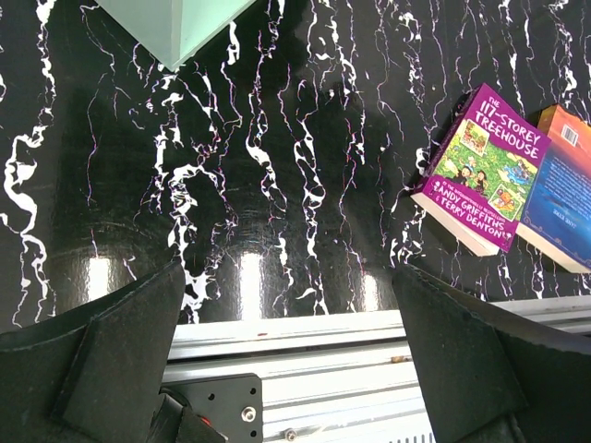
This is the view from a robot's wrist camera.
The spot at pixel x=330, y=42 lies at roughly 437 millimetres from the camera.
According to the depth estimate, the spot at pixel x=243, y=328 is 365 millimetres from the camera.
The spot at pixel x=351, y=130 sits 432 millimetres from the camera.
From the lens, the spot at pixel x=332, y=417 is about 384 millimetres away.
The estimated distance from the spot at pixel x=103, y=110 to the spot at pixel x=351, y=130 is 266 millimetres.
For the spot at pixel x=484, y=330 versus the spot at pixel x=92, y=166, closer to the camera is the spot at pixel x=484, y=330.
